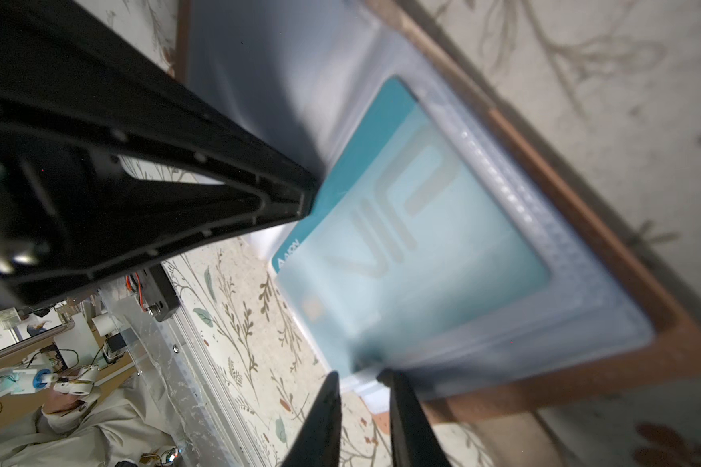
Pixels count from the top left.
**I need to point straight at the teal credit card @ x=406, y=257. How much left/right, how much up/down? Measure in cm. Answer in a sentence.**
To line the gripper up with the teal credit card @ x=406, y=257, it should move 1.0 cm right and 4.9 cm up.

